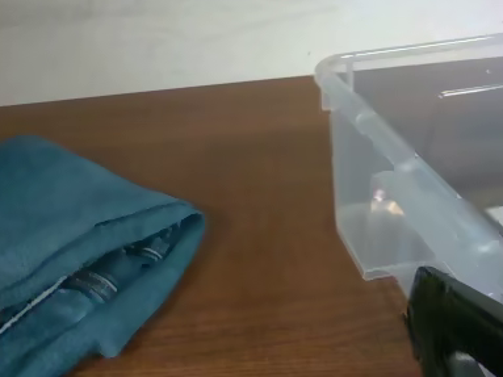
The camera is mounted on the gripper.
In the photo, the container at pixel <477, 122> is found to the right of the gripper.
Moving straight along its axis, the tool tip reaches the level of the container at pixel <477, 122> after 24 cm.
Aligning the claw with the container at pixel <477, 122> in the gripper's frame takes 22 cm right and 6 cm down.
